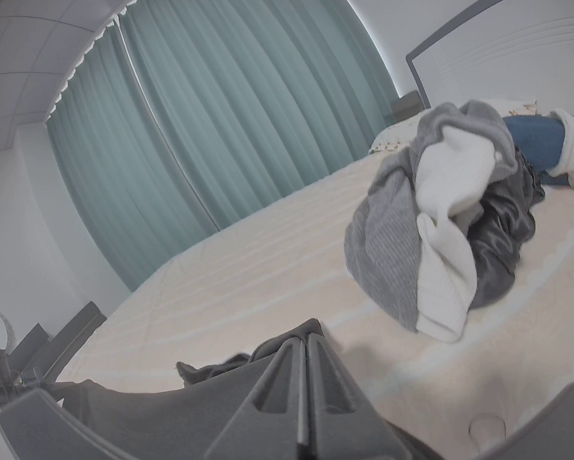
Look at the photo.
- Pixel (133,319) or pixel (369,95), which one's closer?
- pixel (133,319)
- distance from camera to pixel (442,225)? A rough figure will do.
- 10 cm
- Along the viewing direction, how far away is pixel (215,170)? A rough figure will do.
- 137 cm
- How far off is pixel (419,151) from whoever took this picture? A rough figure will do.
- 16 cm
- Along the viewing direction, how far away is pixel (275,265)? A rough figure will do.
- 37 cm
